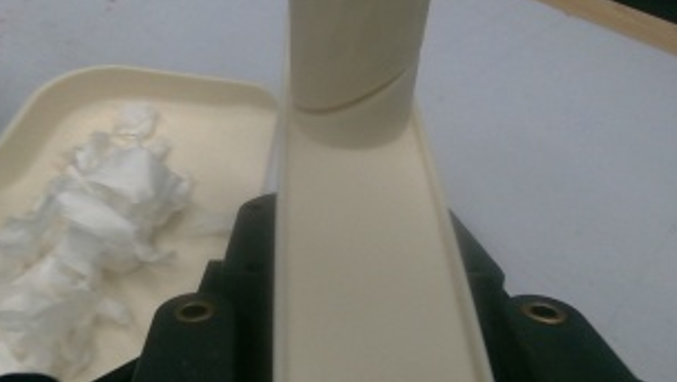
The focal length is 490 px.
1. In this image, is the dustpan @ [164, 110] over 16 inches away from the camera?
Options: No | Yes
No
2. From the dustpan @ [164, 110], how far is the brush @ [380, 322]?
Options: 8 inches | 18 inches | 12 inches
8 inches
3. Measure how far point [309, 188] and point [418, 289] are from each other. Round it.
1 inch
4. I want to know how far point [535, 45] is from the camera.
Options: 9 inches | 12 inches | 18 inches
12 inches
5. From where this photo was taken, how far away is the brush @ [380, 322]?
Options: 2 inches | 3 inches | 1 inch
3 inches
